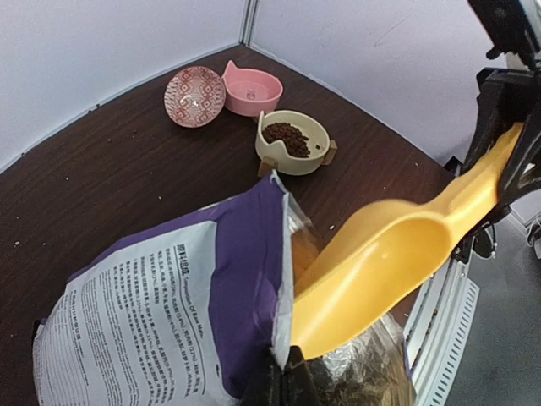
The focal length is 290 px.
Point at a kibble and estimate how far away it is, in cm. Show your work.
Pixel: (276, 131)
Endpoints: (267, 126), (309, 150)
Span in pixels = √((309 − 267)² + (150 − 126)²) = 48 px
Physical span ≈ 8.7 cm
Distance = focal length × physical span / span in pixels = 290 × 8.7 / 48 = 52.6 cm
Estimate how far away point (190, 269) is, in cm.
14.9
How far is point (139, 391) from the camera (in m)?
0.113
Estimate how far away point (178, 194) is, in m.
0.421
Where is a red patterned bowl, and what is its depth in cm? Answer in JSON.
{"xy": [194, 99], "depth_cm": 51.9}
